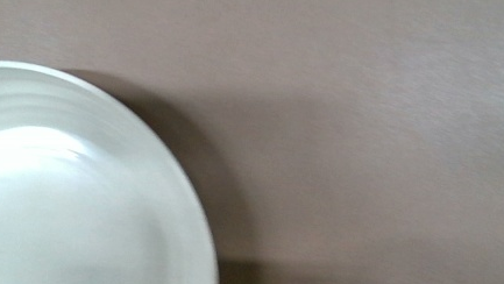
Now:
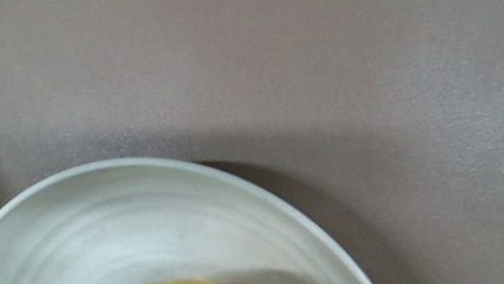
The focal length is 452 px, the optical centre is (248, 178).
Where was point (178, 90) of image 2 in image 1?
[34, 9]
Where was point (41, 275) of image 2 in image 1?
out of view
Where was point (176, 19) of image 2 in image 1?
out of view
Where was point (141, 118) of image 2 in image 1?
[5, 33]
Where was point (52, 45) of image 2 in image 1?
out of view
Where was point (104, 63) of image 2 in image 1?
out of view
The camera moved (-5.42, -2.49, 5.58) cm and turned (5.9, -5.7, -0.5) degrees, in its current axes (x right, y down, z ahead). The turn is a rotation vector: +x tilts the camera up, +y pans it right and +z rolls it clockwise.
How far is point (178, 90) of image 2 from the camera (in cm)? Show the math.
Match in image 1: (34, 9)
Lens distortion: small
Without the rotation = (34, 9) rotated by (-5.9, 5.7, 0.5) degrees = (94, 64)
Parallax in x = 94 - 178 = -84 px
Pixels from centre = 94 - 248 = -154 px
Depth = (focal length * move right - pixels from centre * move ahead) / parallax = (452 * (-5.42) - (-154) * 5.58) / (-84) = (-2449.84 - (-859.32)) / (-84) = -1590.52 / (-84) = 18.9 cm
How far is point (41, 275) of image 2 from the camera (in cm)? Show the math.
Match in image 1: out of view, so can't triangulate
Estimated depth ≈ 18.9 cm
